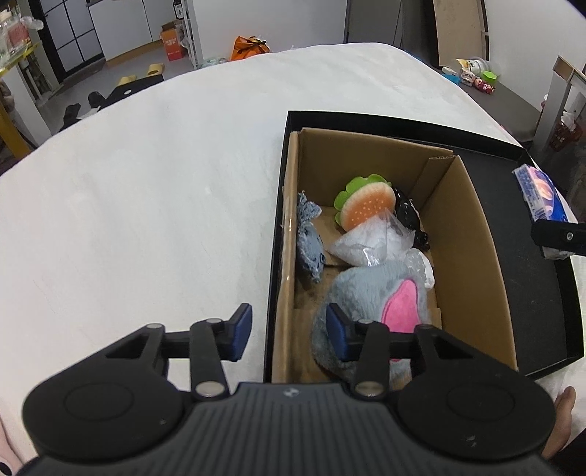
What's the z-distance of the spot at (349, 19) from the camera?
Roughly 125.6 cm.

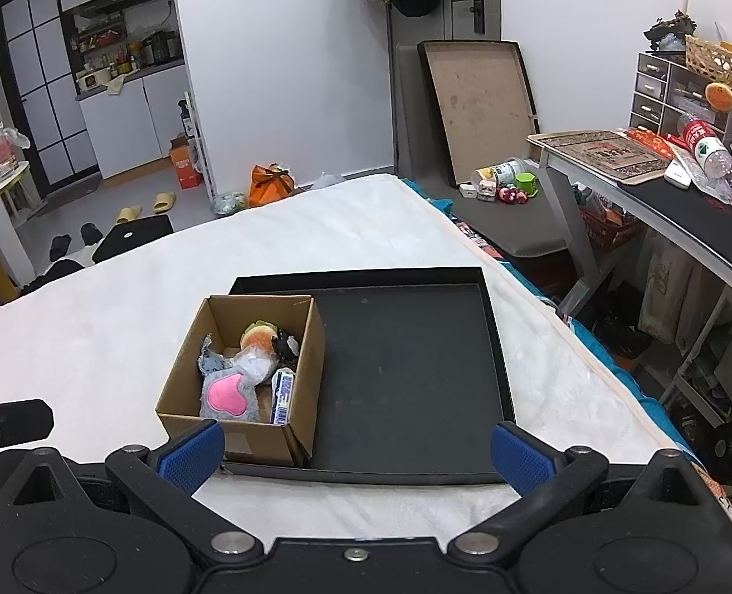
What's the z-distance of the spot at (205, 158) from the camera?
Roughly 181.9 cm.

